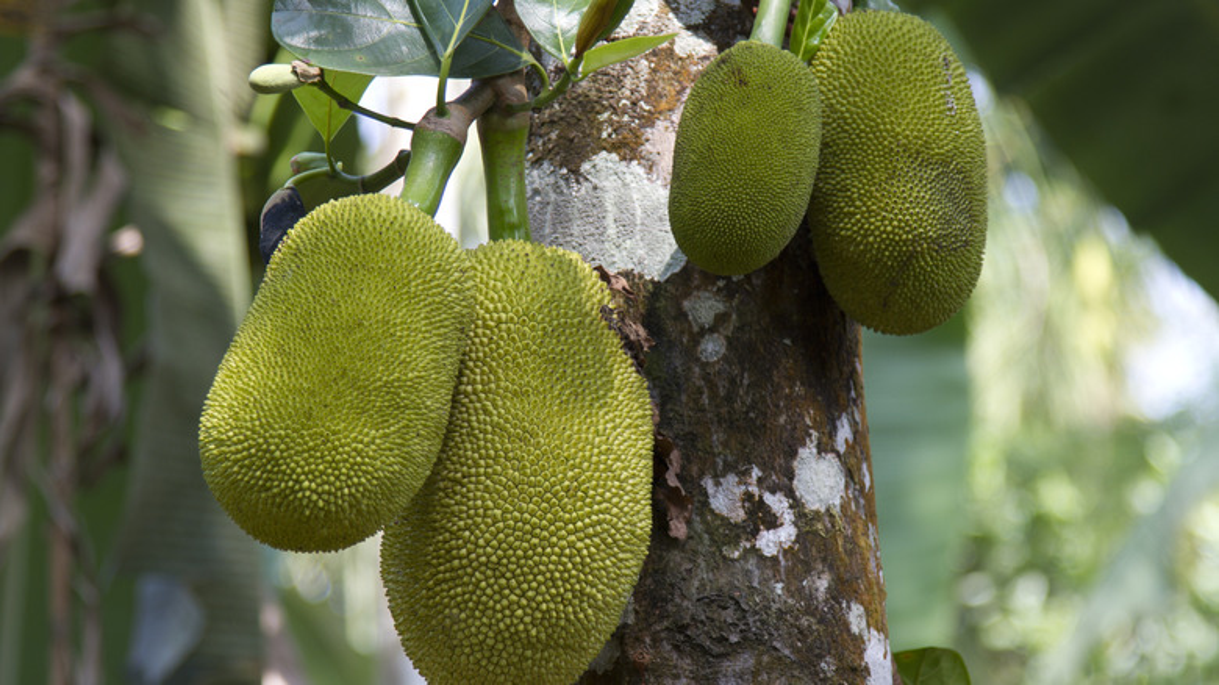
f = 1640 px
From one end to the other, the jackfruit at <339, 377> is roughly 28 cm.
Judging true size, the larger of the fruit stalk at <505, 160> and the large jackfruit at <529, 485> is the large jackfruit.
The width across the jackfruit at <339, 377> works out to 17 cm.
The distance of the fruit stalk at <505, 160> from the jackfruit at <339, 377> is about 33 cm.
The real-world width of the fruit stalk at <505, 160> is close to 4 cm.
